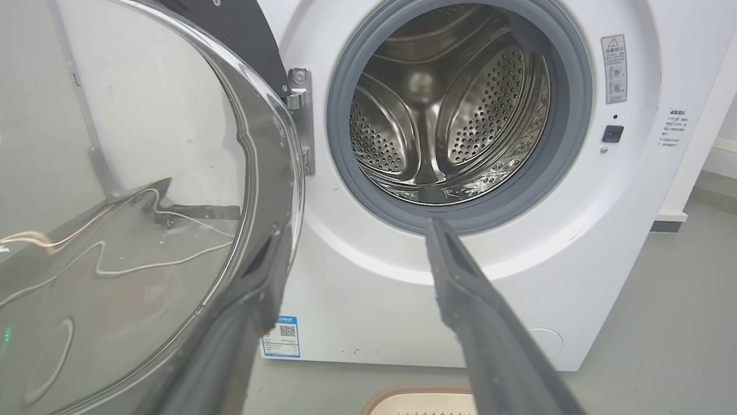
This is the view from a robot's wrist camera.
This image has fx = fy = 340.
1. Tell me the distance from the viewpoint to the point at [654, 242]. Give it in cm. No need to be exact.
111 centimetres
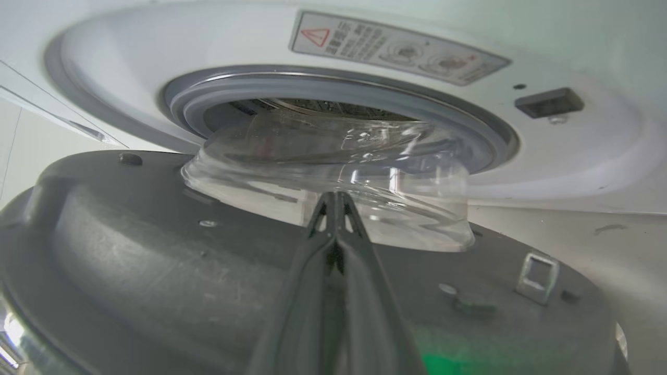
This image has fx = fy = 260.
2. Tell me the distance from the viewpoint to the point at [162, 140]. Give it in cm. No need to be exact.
31 centimetres
